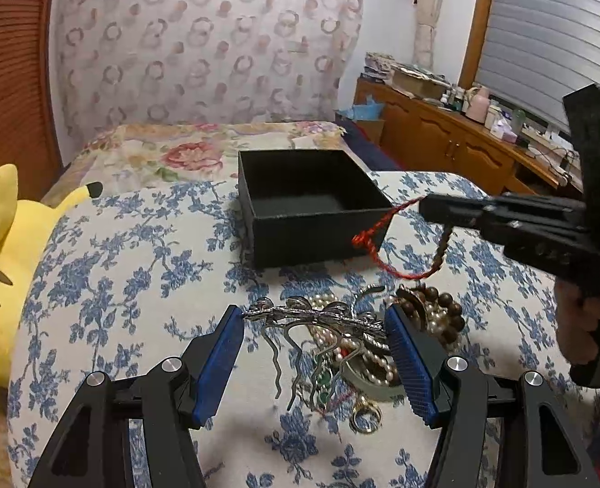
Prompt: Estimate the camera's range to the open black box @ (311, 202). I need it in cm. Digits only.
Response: 33.4

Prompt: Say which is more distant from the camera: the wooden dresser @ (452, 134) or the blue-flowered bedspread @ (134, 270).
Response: wooden dresser

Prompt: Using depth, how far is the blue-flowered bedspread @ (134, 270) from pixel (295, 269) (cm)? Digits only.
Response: 15.2

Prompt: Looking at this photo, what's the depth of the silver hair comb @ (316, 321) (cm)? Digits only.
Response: 12.7

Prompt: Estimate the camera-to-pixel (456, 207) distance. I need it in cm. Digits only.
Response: 15.2

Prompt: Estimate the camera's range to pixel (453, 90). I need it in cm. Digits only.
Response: 154.0

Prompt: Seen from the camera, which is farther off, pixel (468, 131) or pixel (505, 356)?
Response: pixel (468, 131)

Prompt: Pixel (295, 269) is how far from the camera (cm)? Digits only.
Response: 25.3

